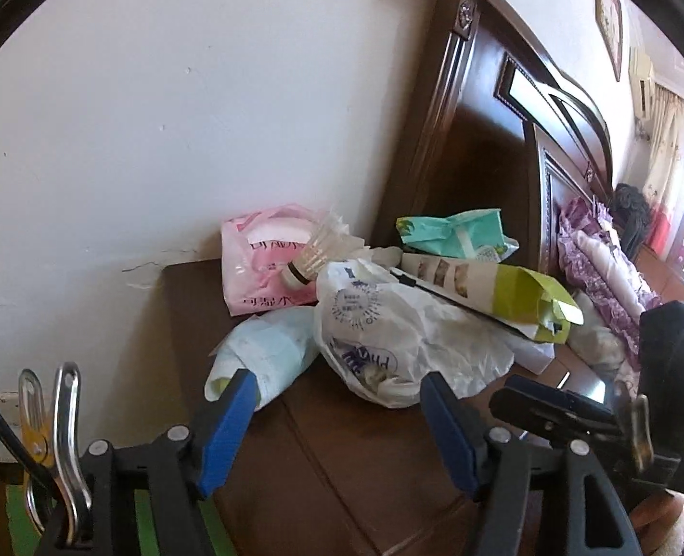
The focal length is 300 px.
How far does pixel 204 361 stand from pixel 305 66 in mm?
304

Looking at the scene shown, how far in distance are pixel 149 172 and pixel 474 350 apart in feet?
1.082

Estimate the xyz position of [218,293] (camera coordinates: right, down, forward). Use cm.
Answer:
(-12.2, 1.5, 27.4)

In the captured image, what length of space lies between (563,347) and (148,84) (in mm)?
591

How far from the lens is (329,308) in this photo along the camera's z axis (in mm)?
193

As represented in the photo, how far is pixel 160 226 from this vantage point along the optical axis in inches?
10.63

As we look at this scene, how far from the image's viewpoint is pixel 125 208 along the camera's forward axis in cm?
23.6

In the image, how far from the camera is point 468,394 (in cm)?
18.6

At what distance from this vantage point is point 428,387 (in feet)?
0.335

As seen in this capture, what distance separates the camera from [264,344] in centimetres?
19.5

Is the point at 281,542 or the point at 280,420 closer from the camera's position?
the point at 281,542

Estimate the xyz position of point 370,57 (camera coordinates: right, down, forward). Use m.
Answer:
(0.035, -0.268, 0.281)

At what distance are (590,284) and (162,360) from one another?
29.21 inches

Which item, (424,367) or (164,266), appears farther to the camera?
(164,266)

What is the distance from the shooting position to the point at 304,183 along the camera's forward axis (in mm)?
341

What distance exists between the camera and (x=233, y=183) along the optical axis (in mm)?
294

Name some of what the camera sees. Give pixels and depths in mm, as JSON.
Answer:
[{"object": "dark headboard", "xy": [484, 137], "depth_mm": 415}, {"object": "pale blue-white rolled wrapper", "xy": [263, 354], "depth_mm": 187}, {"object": "dark wood nightstand", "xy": [330, 474], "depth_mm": 147}, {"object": "white wall", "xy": [157, 137], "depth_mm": 220}]

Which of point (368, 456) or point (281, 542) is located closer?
point (281, 542)
